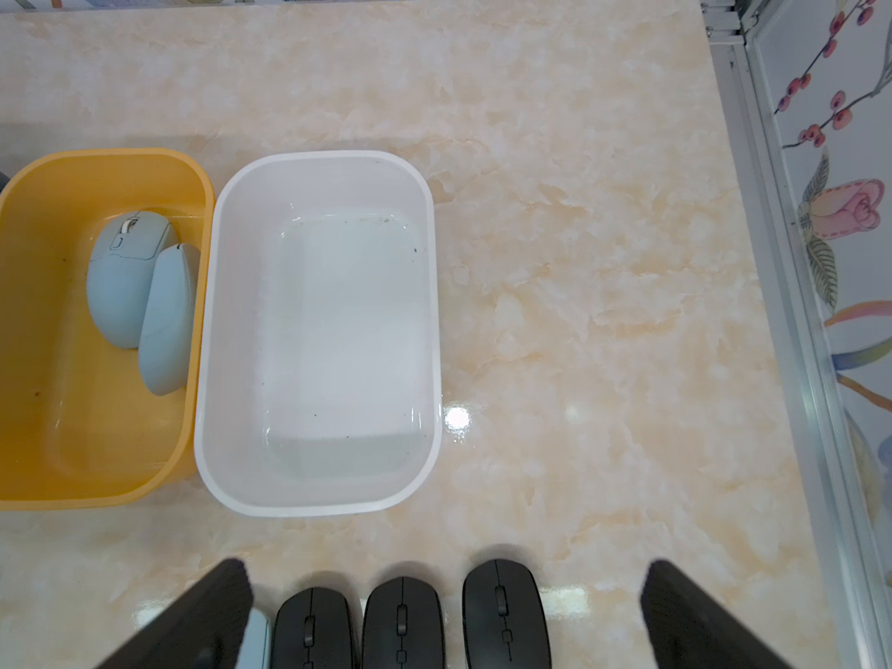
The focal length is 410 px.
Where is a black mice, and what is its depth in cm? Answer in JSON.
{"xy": [404, 660], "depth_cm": 27.4}
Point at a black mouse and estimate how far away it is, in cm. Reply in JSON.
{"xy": [313, 652], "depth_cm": 27.8}
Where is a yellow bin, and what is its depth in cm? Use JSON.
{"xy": [63, 434], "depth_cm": 33.2}
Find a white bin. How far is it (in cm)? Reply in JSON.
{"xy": [317, 388], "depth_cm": 34.1}
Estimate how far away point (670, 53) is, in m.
0.416
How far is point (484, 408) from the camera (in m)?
0.340
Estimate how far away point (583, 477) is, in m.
0.328
